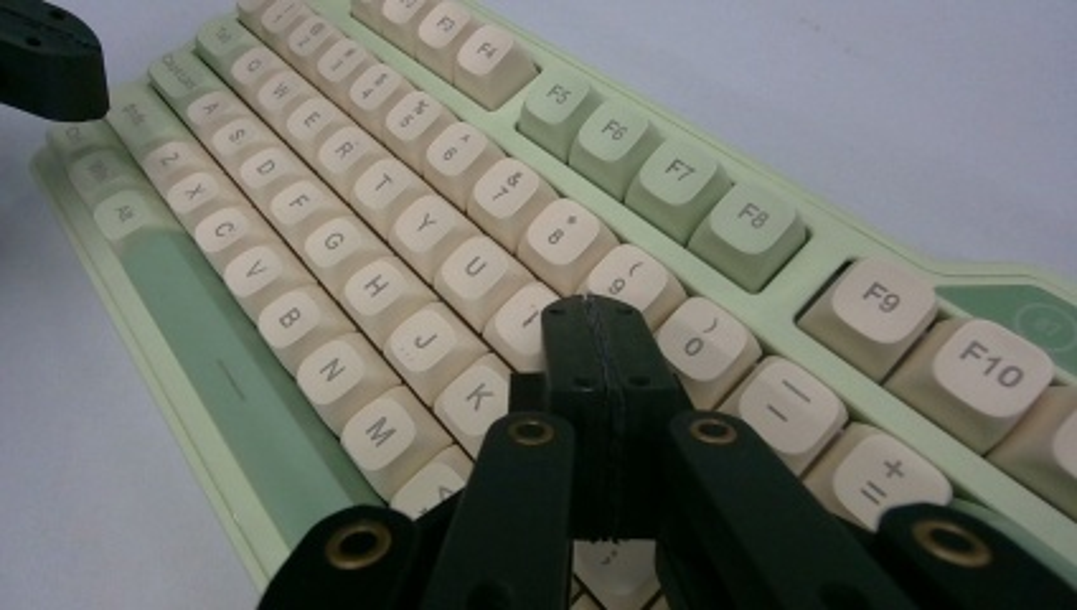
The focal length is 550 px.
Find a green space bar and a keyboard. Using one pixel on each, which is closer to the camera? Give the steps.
Green space bar: at (301, 474), depth ≈ 11.1 cm
Keyboard: at (369, 176), depth ≈ 14.4 cm
Comparison: 11.1 < 14.4
Answer: green space bar
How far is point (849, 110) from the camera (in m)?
0.170
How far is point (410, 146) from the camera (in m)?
0.145
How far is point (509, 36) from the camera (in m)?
0.149
